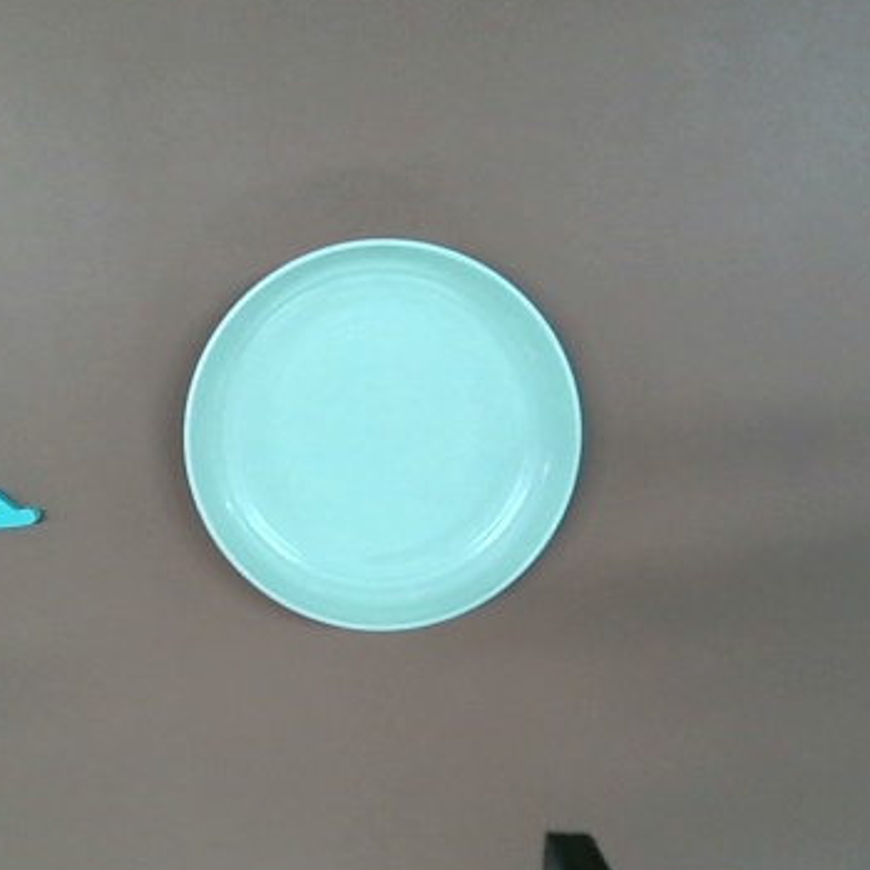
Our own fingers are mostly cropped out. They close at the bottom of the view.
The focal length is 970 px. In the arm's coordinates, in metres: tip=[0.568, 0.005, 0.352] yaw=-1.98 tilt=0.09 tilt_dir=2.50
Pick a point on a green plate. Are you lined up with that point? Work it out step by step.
Green plate: at (384, 431)
Spot straight below the gripper: (318, 481)
Error right in the image ~ 0.035 m
Error up in the image ~ 0.026 m
Image right, in the arm's axes = (cos(yaw), sin(yaw)) = (cos(-1.98), sin(-1.98)) = (-0.398, -0.917)
Image up, in the arm's axes = (-sin(yaw), cos(yaw)) = (0.917, -0.398)
Move = error right * image right + error up * image up = 0.035 * (-0.398, -0.917) + 0.026 * (0.917, -0.398) = (0.010, -0.042) m
New position = tip + move = (0.568, 0.005) + (0.010, -0.042) = (0.578, -0.037) m
Length of the move = sqrt(0.010**2 + (-0.042)**2) = 0.043 m
Lined up (within 0.02 m)? 0.043 >= 0.02, so no
